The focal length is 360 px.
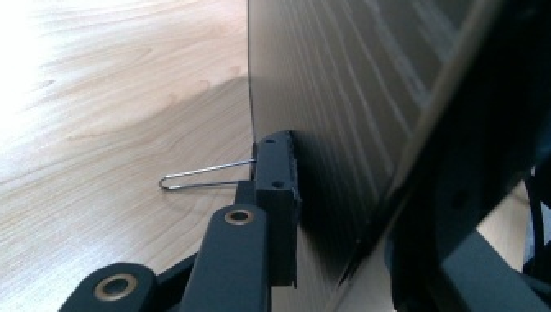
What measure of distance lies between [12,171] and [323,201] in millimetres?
230

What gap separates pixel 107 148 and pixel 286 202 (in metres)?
0.218

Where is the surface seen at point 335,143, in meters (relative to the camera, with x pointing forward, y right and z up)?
(0.075, 0.013, 0.003)

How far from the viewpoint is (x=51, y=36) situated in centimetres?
31.5

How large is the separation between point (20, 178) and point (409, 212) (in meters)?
0.252

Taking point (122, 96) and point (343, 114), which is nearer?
point (343, 114)

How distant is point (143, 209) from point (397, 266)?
21.2 cm

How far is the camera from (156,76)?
331 millimetres

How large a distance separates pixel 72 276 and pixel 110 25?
254 millimetres

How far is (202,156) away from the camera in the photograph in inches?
11.40

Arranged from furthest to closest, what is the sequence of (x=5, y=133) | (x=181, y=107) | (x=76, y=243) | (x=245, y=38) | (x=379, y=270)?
(x=245, y=38)
(x=181, y=107)
(x=5, y=133)
(x=76, y=243)
(x=379, y=270)

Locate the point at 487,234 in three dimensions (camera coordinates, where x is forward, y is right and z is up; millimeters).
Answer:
(360, 218, -80)

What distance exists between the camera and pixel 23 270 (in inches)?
7.69

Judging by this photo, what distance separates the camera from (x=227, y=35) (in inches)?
16.49

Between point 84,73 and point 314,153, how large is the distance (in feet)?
0.918

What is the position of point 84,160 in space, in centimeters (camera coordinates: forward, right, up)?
(25.1, -13.4, -0.3)

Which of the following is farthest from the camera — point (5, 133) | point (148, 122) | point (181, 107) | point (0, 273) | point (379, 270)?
point (181, 107)

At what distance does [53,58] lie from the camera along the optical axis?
0.300m

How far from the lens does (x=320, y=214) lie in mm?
85

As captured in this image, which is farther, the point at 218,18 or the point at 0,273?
the point at 218,18

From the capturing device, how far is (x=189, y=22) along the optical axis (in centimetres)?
40.6

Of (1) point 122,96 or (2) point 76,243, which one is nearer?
(2) point 76,243

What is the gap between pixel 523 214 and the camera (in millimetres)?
406
